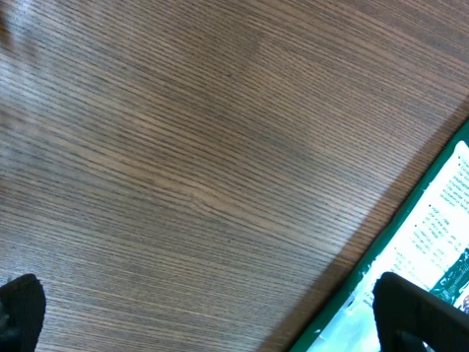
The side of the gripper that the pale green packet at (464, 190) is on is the right.
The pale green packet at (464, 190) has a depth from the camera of eight inches.
